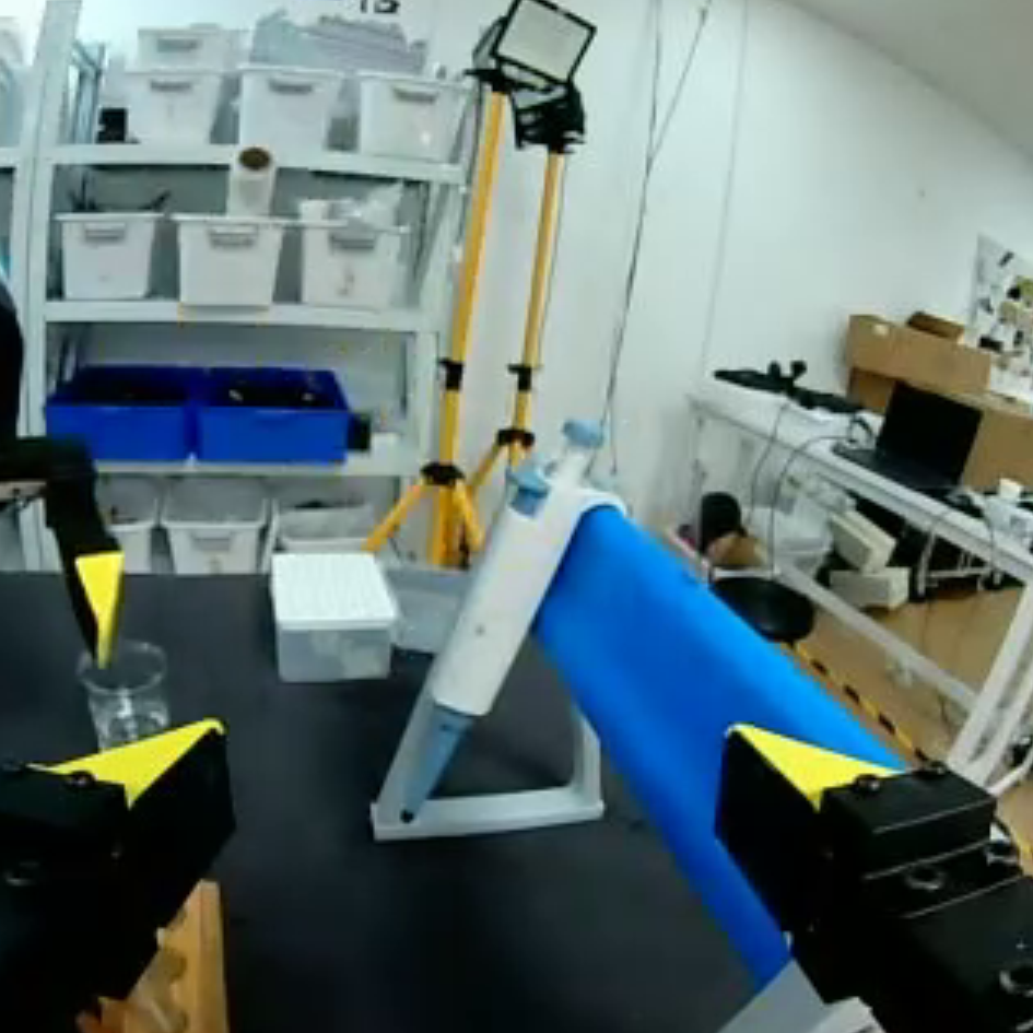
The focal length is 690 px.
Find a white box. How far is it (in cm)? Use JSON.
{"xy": [329, 601], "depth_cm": 59.8}
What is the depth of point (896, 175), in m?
2.804
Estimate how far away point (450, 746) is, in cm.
33.1
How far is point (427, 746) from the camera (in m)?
0.334
